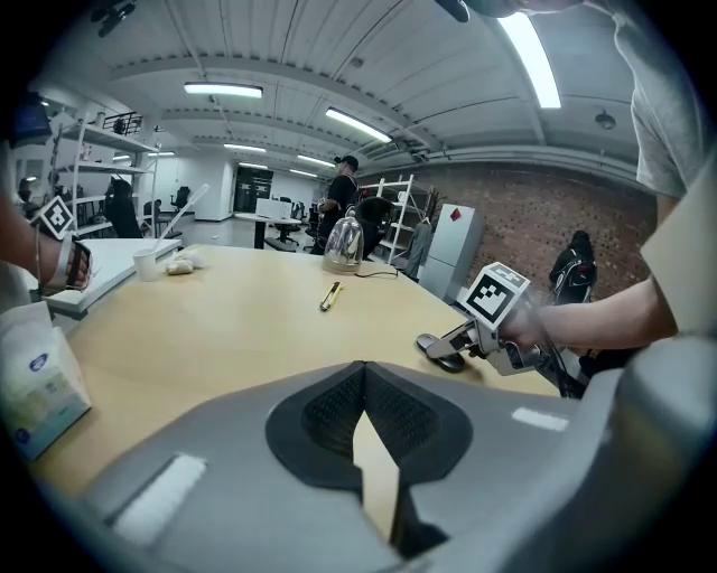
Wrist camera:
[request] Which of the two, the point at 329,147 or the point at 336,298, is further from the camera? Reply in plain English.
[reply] The point at 329,147 is farther.
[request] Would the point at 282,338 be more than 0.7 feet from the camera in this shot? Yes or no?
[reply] Yes
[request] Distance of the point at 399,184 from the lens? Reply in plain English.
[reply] Close to 9.8 feet.
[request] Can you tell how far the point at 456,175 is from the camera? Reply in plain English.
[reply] That's 8.5 feet.
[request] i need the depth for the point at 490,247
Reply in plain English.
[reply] Approximately 7.3 feet.
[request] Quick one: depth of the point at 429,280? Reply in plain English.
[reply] About 8.4 feet.
